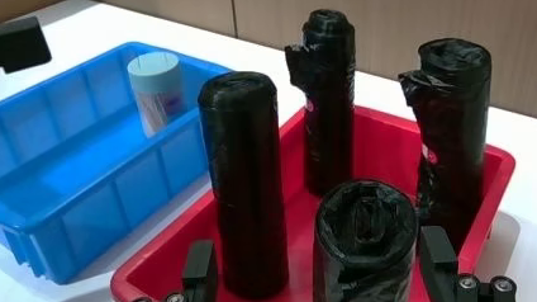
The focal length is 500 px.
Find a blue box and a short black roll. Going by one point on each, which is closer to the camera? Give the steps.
Blue box: at (19, 169), depth ≈ 47.7 cm
Short black roll: at (366, 263), depth ≈ 17.7 cm
Comparison: 17.7 < 47.7
Closer: short black roll
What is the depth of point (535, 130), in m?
0.53
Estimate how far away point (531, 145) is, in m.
0.51
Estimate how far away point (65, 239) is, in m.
0.35
